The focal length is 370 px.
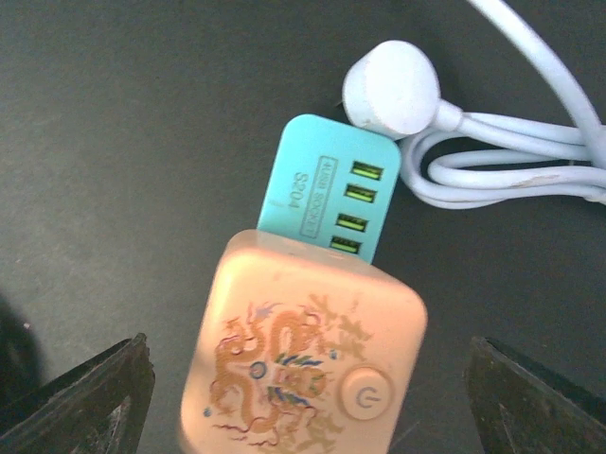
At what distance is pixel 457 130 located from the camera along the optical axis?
0.163m

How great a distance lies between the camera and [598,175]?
6.25 inches

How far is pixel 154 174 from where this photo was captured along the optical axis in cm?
17.4

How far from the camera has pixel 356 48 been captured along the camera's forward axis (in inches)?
6.77

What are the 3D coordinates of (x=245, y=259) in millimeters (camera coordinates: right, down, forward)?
(-13, 8, 90)

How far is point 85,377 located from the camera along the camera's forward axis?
70mm

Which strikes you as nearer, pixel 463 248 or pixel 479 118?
pixel 479 118

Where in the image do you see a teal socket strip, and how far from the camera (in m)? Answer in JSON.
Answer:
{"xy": [327, 184], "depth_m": 0.148}

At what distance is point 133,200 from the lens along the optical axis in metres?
0.174

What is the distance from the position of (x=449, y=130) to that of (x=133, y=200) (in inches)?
5.85

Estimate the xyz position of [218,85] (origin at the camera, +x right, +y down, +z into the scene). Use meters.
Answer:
(-0.037, -0.066, 0.171)

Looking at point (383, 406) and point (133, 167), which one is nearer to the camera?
point (383, 406)

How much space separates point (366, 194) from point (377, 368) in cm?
7.4

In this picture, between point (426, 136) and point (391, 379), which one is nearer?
point (391, 379)

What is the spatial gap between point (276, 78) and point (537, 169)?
0.396 ft

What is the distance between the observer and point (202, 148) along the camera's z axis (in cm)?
17.3

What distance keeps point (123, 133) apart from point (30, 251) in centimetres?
7.2

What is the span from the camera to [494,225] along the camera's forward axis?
7.28 inches
